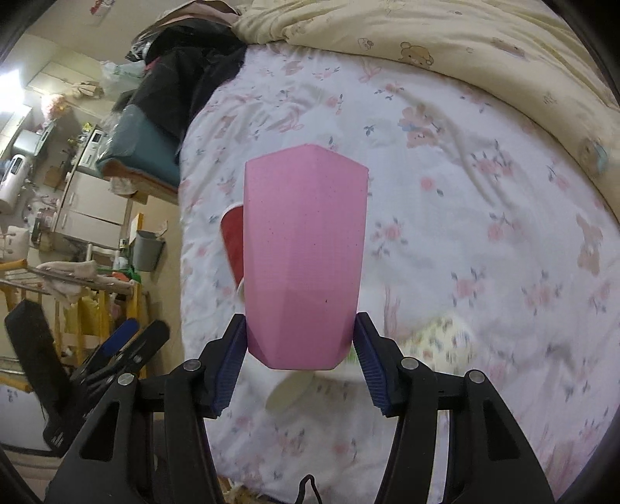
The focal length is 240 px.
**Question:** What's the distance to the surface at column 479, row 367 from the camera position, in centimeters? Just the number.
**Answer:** 17.1

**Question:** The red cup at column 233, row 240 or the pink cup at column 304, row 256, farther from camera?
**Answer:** red cup

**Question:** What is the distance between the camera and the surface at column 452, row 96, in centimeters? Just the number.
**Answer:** 21.8

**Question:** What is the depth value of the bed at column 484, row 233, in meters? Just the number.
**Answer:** 0.196

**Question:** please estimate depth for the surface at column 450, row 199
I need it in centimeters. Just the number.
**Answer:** 22.3

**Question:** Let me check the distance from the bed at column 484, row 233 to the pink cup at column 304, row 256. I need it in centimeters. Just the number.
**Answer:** 21.9

